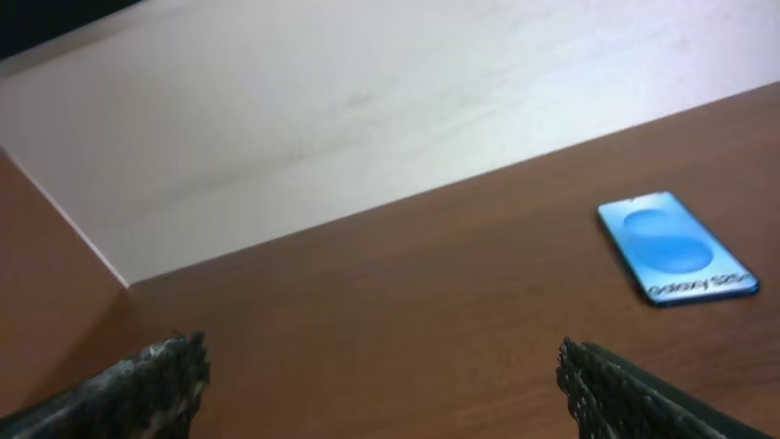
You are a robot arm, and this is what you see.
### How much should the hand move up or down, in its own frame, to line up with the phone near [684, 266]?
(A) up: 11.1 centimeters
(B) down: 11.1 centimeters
B

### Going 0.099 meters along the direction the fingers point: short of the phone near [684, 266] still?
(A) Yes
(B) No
A

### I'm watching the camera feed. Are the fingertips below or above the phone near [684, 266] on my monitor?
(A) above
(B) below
B

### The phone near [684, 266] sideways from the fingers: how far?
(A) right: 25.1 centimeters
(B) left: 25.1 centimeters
A

